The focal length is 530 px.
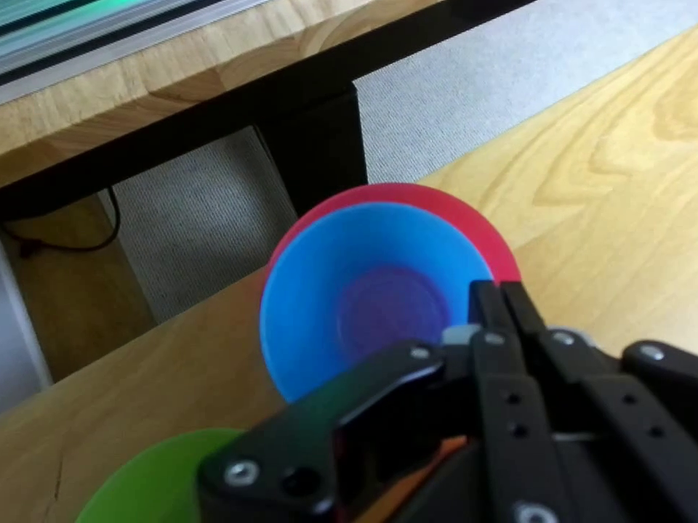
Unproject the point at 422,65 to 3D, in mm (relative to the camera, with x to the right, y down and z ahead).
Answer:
(176, -472, 1271)

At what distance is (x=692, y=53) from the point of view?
0.320 meters

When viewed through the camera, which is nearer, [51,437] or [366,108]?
[51,437]

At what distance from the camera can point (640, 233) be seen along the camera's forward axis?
0.285 metres

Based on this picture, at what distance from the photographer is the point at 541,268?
28.4 centimetres

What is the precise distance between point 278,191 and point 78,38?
82.1 cm

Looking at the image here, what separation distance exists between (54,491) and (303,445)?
0.779 ft

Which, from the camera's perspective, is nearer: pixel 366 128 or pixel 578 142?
pixel 578 142

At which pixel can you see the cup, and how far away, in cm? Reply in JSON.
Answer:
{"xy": [307, 297], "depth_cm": 18.6}

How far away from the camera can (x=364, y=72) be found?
47.9 centimetres

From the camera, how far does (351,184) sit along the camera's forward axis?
666 millimetres

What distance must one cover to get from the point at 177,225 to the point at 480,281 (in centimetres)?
110.8

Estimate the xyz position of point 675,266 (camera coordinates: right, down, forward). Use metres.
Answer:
(0.178, 0.003, 0.277)

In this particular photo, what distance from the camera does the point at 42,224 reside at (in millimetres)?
1228

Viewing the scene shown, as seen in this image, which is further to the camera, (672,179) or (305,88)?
(305,88)

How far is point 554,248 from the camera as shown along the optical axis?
0.943 feet

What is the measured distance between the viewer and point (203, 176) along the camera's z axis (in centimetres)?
121.9

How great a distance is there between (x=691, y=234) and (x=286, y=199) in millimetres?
963
